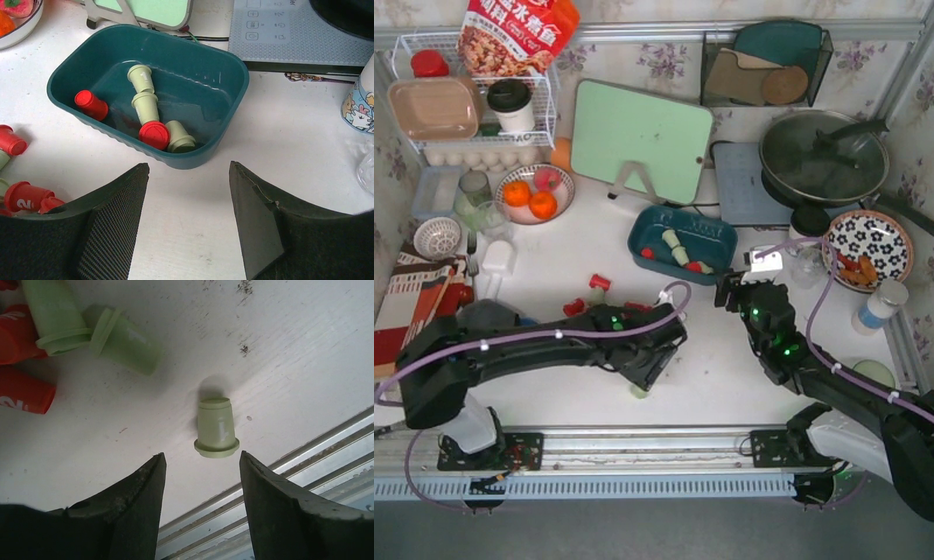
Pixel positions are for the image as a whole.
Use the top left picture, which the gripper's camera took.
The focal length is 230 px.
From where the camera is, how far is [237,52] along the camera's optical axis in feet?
1.03

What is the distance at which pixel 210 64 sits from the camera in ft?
1.03

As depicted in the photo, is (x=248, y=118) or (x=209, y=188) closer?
(x=209, y=188)

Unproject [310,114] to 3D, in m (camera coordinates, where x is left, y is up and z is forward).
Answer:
(-0.166, 0.037, 0.312)

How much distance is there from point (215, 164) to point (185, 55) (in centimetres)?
16.0

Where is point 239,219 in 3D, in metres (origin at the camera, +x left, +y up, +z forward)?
(-0.027, -0.041, 0.121)

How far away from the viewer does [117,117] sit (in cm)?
33.6

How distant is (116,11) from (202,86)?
0.20 meters

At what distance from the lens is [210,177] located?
0.923ft

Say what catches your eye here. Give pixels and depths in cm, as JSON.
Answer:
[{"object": "dark teal rectangular plastic basket", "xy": [234, 64], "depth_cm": 28.8}]

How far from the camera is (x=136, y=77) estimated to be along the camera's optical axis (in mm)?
334

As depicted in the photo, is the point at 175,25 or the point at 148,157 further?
the point at 175,25

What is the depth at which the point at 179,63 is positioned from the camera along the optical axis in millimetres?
344

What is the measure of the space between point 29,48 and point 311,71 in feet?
1.66

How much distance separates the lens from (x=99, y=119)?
1.084 ft

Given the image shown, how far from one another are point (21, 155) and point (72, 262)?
33.6cm

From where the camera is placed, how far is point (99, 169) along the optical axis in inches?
11.91

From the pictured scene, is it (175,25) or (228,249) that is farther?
(175,25)
